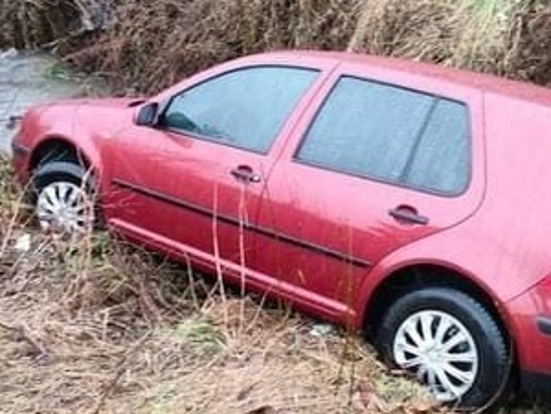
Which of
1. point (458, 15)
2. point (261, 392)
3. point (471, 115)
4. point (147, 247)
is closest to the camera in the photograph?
point (261, 392)

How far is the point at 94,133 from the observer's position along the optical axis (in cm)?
580

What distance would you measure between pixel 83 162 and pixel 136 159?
454mm

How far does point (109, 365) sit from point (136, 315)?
887mm

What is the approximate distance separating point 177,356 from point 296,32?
4.29 meters

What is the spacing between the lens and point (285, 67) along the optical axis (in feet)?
17.2

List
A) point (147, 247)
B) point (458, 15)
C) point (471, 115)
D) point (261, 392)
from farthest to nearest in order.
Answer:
point (458, 15) > point (147, 247) > point (471, 115) > point (261, 392)

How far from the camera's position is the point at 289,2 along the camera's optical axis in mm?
8146

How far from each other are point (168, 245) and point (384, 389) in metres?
1.69

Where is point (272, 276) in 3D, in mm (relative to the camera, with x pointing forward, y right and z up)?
(5105, -14, -363)

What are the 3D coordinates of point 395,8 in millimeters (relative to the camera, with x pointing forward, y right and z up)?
(7696, 935, 1540)

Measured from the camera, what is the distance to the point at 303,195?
487 centimetres

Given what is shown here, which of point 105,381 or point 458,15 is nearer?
point 105,381

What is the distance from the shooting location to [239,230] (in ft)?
16.9

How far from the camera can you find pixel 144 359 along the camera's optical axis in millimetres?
4295

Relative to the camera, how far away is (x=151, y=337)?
15.1ft

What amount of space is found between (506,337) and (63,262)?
7.86ft

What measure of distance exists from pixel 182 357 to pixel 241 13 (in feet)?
14.9

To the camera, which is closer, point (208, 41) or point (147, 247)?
point (147, 247)

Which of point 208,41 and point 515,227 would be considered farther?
point 208,41

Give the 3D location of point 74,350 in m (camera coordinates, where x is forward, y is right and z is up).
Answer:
(4.35, -0.89, -0.64)

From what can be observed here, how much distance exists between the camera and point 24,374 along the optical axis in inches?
160

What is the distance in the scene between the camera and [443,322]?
452 cm
